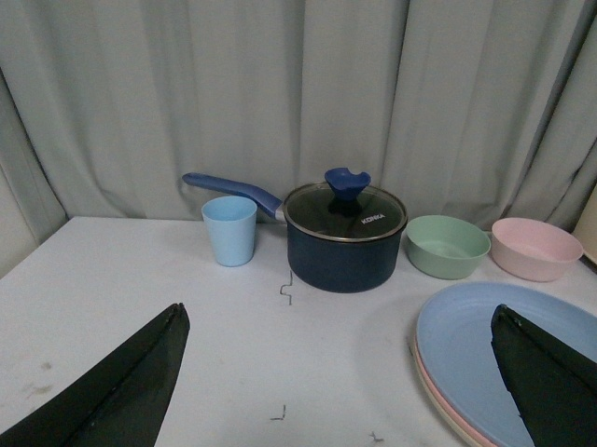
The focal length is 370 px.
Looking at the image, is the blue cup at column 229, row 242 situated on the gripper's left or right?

Should be left.

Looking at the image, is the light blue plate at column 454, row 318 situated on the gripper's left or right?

Should be right.

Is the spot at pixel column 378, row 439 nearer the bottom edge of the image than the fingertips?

Yes.

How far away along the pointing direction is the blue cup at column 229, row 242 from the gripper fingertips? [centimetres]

36.3cm along the approach axis.

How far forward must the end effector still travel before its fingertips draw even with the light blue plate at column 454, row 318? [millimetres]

Something like 248mm.

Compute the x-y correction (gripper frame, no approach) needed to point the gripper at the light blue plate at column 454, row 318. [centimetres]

It's 17.6cm to the right and 24.1cm down.

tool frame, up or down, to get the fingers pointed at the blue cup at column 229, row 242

The gripper should go down.

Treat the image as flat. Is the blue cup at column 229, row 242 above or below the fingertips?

The blue cup at column 229, row 242 appears above the fingertips in the image.

